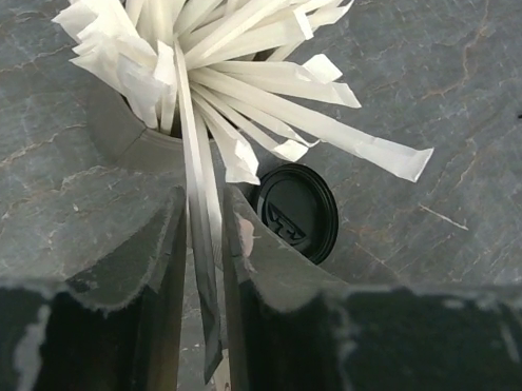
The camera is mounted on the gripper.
1. How far is the loose black lid at [294, 213] beyond where the jaws currently end, along the gripper axis?
(a) 133mm (b) 65mm (c) 31mm (d) 15mm
(a) 133mm
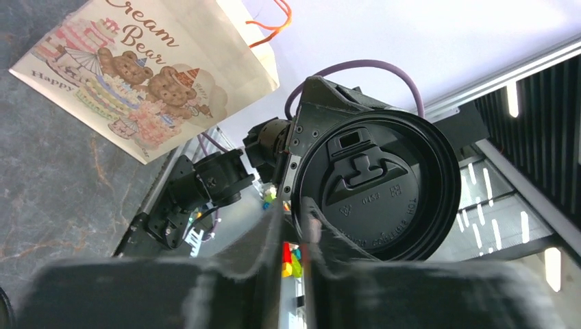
2. How far is the upright lid at [384, 192] beyond where the jaws currently end, along the gripper axis?
(a) 33mm (b) 16mm
(b) 16mm
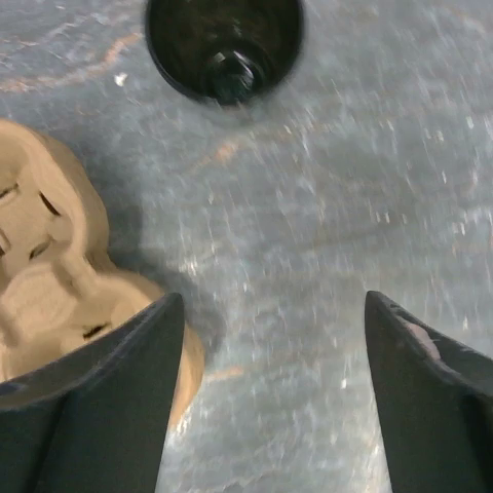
3. How far is the open black cup at [224, 42] beyond where the jaws currently end, along the gripper axis?
(a) 859mm (b) 218mm (c) 1704mm (d) 433mm
(b) 218mm
